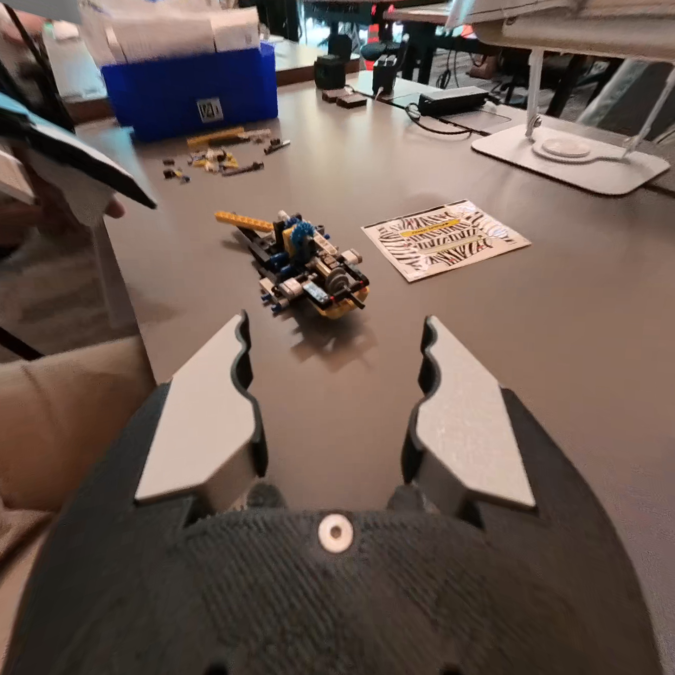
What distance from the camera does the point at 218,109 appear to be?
1.712 ft

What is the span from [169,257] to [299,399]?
221 mm

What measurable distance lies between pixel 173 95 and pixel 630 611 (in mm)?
705

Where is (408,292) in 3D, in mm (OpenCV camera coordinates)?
(64, -41, 255)

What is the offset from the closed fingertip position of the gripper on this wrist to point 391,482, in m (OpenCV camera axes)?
(0.030, 0.096, 0.007)

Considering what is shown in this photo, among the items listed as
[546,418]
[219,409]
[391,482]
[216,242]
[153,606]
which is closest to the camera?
[153,606]

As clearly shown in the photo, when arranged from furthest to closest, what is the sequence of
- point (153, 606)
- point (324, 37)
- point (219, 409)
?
point (324, 37)
point (219, 409)
point (153, 606)

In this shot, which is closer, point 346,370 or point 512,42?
point 346,370

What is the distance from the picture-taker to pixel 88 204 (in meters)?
0.24

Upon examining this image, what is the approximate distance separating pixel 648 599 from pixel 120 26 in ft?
2.56

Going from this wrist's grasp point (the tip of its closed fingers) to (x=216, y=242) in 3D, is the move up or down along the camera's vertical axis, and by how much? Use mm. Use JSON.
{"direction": "up", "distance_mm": 90}

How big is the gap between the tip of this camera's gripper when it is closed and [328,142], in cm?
46.3

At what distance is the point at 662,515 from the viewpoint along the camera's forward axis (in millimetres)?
147

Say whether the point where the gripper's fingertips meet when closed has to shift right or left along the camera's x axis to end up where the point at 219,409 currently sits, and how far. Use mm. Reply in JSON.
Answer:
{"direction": "left", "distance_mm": 33}

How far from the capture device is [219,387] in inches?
3.38

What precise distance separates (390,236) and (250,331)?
0.18 meters

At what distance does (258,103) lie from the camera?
547mm

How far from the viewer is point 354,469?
0.541ft

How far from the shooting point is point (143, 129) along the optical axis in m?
0.49

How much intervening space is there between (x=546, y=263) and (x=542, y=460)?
0.28 meters

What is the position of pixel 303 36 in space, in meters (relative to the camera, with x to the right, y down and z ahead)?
(-0.469, -4.168, 3.916)

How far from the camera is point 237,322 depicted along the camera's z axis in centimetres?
12.0

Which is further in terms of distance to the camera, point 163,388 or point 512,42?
point 512,42

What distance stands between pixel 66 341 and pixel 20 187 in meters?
1.32

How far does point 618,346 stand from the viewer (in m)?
0.21

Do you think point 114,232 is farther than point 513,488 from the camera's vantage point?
Yes

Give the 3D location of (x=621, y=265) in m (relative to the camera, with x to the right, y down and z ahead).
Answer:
(0.270, -0.068, 0.269)
